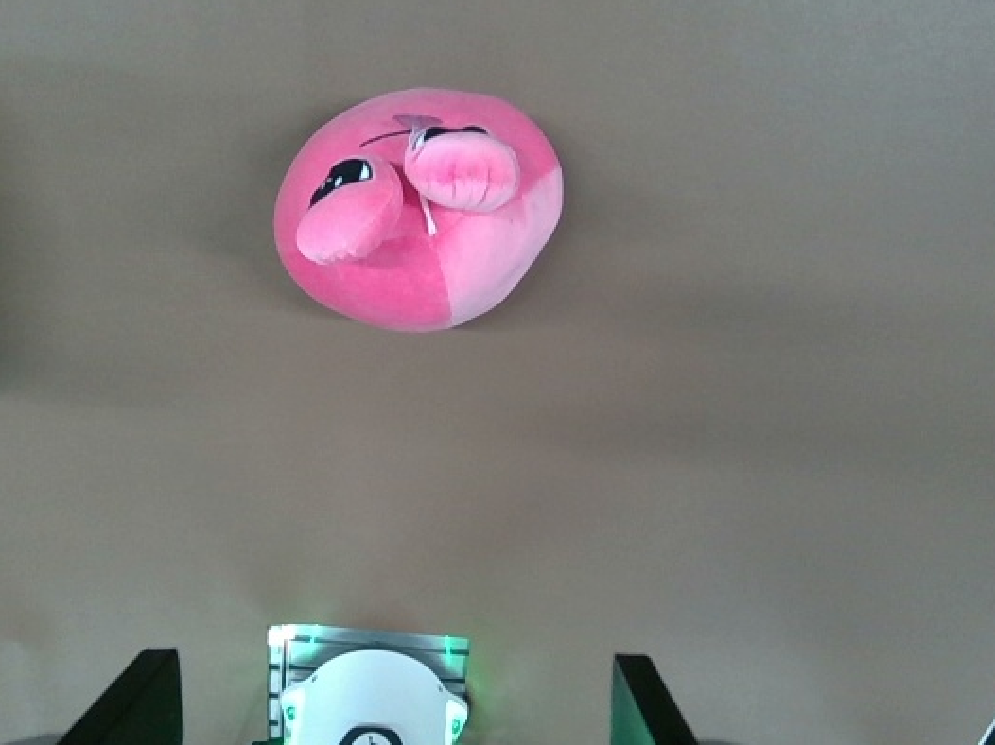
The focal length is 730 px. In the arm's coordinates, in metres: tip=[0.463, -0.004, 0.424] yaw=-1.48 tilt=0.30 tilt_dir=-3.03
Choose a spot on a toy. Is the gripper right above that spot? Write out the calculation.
Toy: pixel (420, 212)
Going straight down, the gripper lands at: (424, 309)
Error right in the image ~ 0.000 m
Error up in the image ~ 0.059 m
Image right, in the arm's axes = (cos(yaw), sin(yaw)) = (cos(-1.48), sin(-1.48)) = (0.091, -0.996)
Image up, in the arm's axes = (-sin(yaw), cos(yaw)) = (0.996, 0.091)
Move = error right * image right + error up * image up = 0.000 * (0.091, -0.996) + 0.059 * (0.996, 0.091) = (0.059, 0.005) m
Target = tip + move = (0.463, -0.004) + (0.059, 0.005) = (0.522, 0.001) m
Length of the move = sqrt(0.059**2 + 0.005**2) = 0.059 m
Lined up (within 0.02 m)? 0.059 >= 0.02, so no
